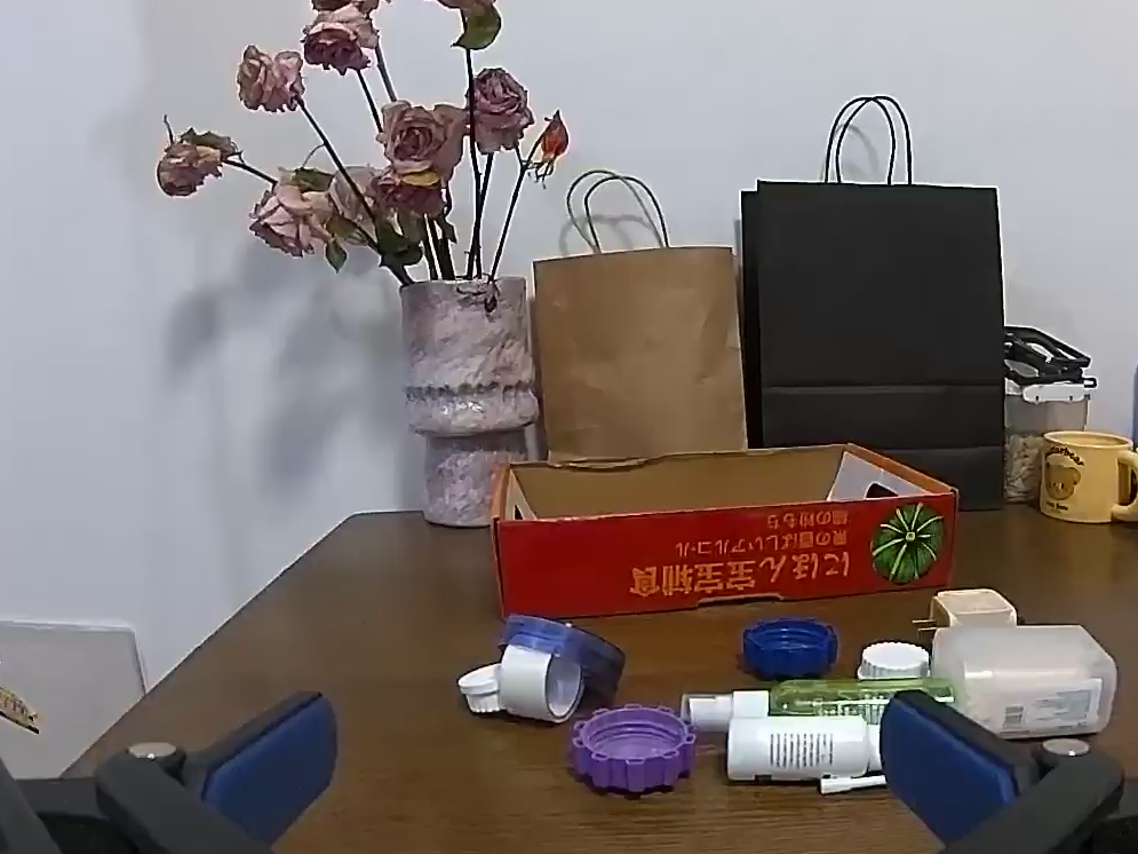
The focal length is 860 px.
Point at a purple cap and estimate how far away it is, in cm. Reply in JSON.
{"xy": [630, 749], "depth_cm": 35.4}
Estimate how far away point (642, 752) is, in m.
0.35
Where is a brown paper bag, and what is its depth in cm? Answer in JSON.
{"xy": [639, 348], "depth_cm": 84.1}
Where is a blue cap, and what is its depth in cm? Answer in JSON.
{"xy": [788, 646], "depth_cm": 47.5}
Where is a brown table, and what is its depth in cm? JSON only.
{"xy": [434, 823], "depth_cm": 33.3}
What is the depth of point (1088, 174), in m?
0.85
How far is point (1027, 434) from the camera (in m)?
0.81
